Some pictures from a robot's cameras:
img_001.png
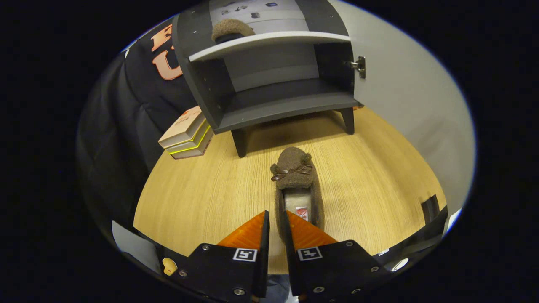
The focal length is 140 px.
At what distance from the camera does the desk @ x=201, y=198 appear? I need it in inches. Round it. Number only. 12
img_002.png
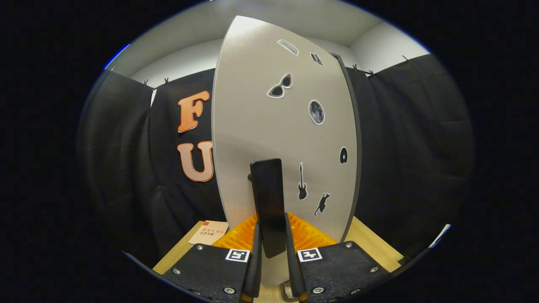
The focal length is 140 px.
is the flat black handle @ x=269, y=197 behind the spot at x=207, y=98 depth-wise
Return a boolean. false
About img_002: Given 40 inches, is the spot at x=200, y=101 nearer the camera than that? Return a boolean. true
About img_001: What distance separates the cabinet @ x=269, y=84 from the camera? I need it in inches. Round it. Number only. 17
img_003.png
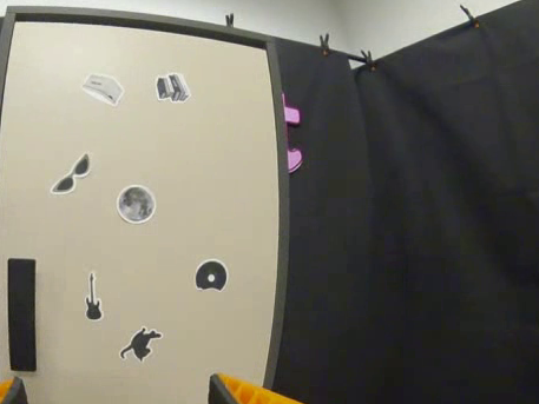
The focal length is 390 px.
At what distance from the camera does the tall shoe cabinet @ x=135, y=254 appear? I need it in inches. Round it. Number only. 16
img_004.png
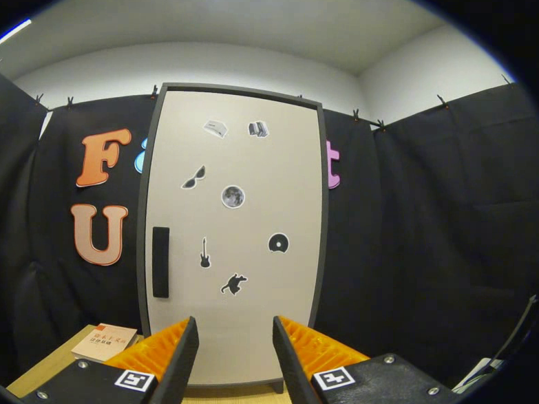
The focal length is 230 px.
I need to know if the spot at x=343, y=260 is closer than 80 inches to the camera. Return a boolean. true
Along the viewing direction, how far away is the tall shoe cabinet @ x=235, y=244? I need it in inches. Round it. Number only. 16
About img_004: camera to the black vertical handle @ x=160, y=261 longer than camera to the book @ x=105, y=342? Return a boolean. false
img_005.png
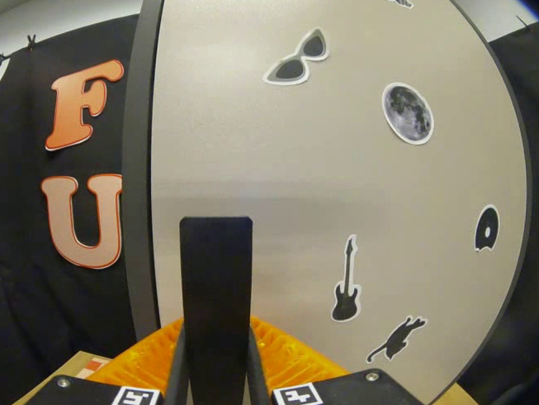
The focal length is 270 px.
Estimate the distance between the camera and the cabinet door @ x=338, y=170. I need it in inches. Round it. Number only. 6
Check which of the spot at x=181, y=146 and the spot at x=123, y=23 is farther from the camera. spot at x=123, y=23
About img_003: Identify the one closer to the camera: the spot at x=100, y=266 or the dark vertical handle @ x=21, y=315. dark vertical handle @ x=21, y=315
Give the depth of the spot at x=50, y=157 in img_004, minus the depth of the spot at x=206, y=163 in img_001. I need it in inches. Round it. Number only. 15
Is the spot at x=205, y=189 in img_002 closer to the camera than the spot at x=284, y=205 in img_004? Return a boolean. false
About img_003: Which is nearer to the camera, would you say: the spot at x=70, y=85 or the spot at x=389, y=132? spot at x=70, y=85
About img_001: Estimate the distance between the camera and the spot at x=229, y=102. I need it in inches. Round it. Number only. 14
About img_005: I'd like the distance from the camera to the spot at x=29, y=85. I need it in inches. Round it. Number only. 24
